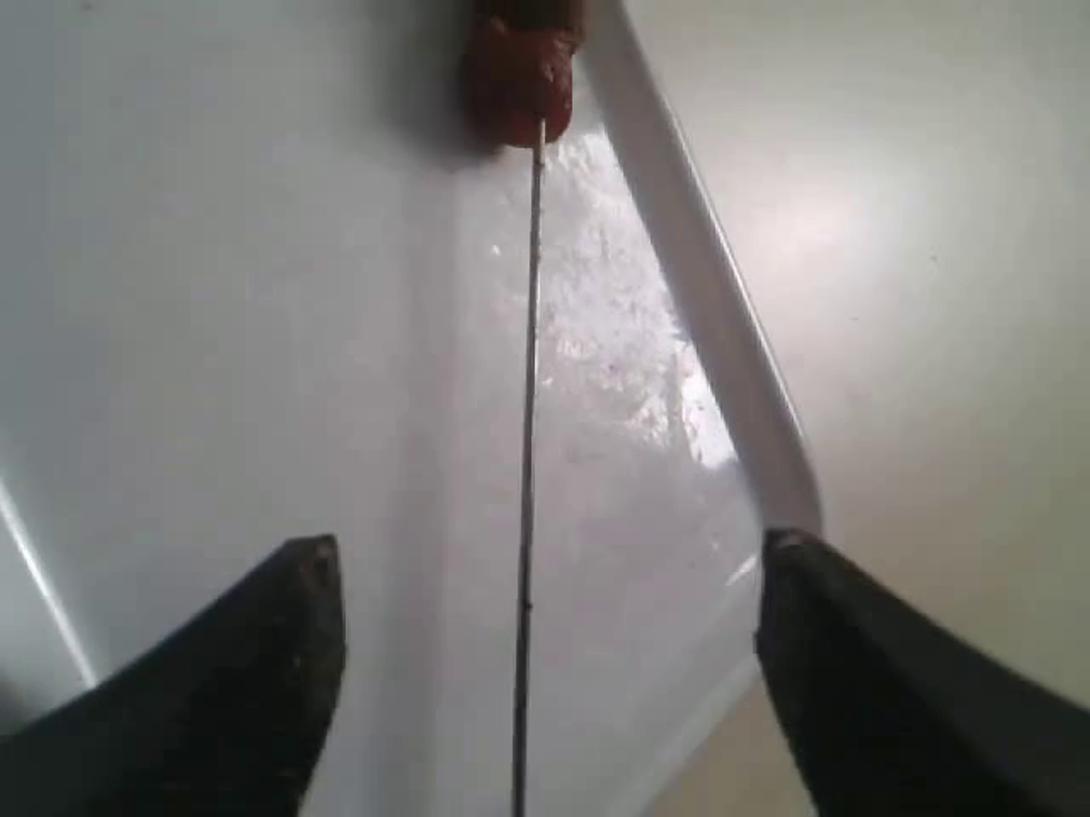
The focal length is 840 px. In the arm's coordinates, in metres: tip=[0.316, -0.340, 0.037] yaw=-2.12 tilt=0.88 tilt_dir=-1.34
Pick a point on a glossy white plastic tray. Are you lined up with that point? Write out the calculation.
Glossy white plastic tray: pixel (263, 293)
Where the gripper would land if lowered vertically: (375, 583)
Error right in the picture ≈ -0.025 m
Error up in the picture ≈ 0.052 m
Picture right, in the arm's axes = (cos(yaw), sin(yaw)) = (cos(-2.12), sin(-2.12)) = (-0.522, -0.853)
Picture up, in the arm's axes = (-sin(yaw), cos(yaw)) = (0.853, -0.522)
Move = error right × picture right + error up × picture up = -0.025 × (-0.522, -0.853) + 0.052 × (0.853, -0.522) = (0.057, -0.006) m
Target = tip + move = (0.316, -0.340) + (0.057, -0.006) = (0.373, -0.346) m
Distance to move = √(0.057² + (-0.006)²) = 0.057 m
Lined up (within 0.02 m)? 0.057 ≥ 0.02, so no
